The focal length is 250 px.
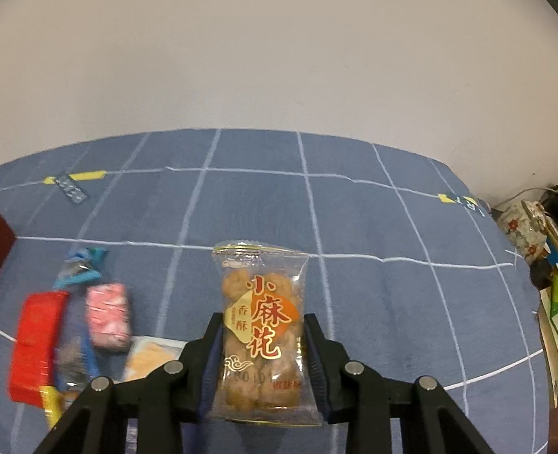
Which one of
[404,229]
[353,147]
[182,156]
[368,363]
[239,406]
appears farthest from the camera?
[353,147]

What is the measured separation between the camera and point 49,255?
18.6 centimetres

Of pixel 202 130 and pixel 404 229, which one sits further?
pixel 202 130

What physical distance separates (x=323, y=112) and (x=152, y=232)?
12.22 inches

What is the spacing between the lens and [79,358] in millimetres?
108

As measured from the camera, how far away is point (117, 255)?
0.653 ft

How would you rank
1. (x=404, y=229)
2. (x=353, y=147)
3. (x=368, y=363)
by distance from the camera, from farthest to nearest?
(x=353, y=147)
(x=404, y=229)
(x=368, y=363)

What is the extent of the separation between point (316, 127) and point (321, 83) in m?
0.076

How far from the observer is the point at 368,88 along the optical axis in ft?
1.111

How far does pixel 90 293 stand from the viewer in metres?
0.144

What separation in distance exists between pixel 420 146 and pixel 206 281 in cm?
43.1

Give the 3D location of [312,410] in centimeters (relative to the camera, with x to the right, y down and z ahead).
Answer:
(1.6, 7.6, 8.5)

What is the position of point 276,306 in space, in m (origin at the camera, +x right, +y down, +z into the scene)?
(-0.001, 0.035, 0.106)

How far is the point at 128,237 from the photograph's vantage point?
0.215m

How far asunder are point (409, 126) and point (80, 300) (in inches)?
20.32

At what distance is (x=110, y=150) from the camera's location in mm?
334

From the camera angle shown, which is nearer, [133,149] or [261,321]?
[261,321]

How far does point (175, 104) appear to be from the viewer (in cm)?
35.0

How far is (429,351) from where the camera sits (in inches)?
6.37

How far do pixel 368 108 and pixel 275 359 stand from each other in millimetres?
396

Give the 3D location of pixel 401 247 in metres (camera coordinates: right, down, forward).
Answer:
(0.129, 0.019, 0.240)

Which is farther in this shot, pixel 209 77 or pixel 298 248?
pixel 209 77

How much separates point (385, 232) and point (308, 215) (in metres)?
0.085
